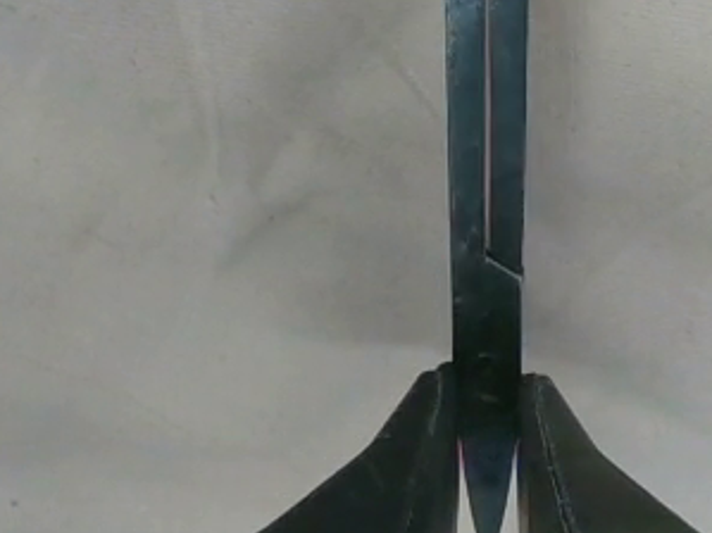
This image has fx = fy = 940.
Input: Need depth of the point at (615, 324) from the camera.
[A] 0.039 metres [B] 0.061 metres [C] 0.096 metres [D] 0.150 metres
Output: [D]
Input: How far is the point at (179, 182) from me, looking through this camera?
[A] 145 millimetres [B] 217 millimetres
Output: [A]
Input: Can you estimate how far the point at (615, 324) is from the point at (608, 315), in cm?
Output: 0.2 centimetres
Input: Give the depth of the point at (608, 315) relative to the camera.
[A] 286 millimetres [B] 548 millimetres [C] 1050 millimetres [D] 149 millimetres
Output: [D]
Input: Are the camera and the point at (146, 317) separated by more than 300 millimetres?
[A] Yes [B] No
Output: [B]
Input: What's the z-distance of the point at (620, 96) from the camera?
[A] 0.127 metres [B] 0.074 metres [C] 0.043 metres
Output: [A]
